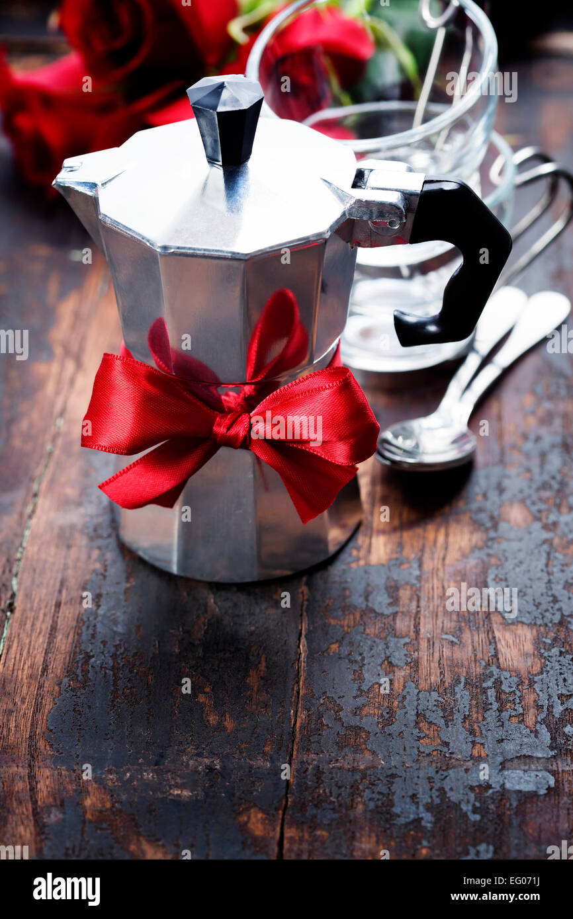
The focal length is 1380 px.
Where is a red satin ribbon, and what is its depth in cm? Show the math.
Position in the image: (206, 428)
Edge pixels: (85, 426), (374, 439)
Span in the image = √((374 − 85)² + (439 − 426)²) = 289 px
Physical span ≈ 9.9 cm
Distance = focal length × physical span / span in the image = 1380 × 9.9 / 289 = 47.3 cm
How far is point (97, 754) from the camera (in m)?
0.456
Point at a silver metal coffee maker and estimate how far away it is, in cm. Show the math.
Position in the image: (227, 278)
Edge pixels: (231, 580), (257, 84)
Span in the image = √((257 − 231)² + (580 − 84)²) = 497 px
Physical span ≈ 16.0 cm
Distance = focal length × physical span / span in the image = 1380 × 16.0 / 497 = 44.4 cm
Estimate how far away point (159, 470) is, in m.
0.475
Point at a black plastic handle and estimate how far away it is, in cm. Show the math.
Position in the image: (474, 270)
Edge pixels: (443, 342), (464, 182)
Span in the image = √((464 − 443)² + (342 − 182)²) = 161 px
Physical span ≈ 5.3 cm
Distance = focal length × physical span / span in the image = 1380 × 5.3 / 161 = 45.4 cm
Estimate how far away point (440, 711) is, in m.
0.468
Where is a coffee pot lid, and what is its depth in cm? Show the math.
Position in the image: (221, 177)
Edge pixels: (58, 180), (353, 174)
Span in the image = √((353 − 58)² + (180 − 174)²) = 295 px
Physical span ≈ 9.3 cm
Distance = focal length × physical span / span in the image = 1380 × 9.3 / 295 = 43.5 cm
